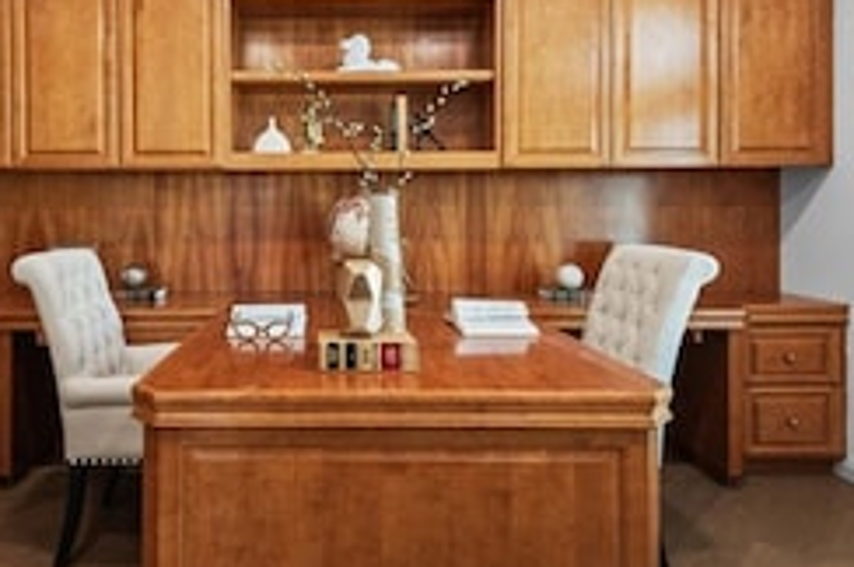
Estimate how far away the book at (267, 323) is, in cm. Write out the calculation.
Opposite edges: (227, 322), (308, 322)
Physical span ≈ 25.2 cm
Span in the image = 308 − 227 = 81 px
Focal length ≈ 780 px
Depth = focal length × physical span ÷ span in the image = 780 × 25.2 ÷ 81 = 242.7 cm
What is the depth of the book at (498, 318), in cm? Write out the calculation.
Opposite edges: (448, 318), (532, 320)
Physical span ≈ 26.6 cm
Span in the image = √((532 − 448)² + (320 − 318)²) = 84 px
Depth = focal length × physical span ÷ span in the image = 780 × 26.6 ÷ 84 = 247.0 cm
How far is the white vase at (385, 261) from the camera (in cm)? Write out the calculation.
Opposite edges: (381, 189), (393, 334)
Physical span ≈ 39.3 cm
Span in the image = √((393 − 381)² + (334 − 189)²) = 145 px
Depth = focal length × physical span ÷ span in the image = 780 × 39.3 ÷ 145 = 211.4 cm
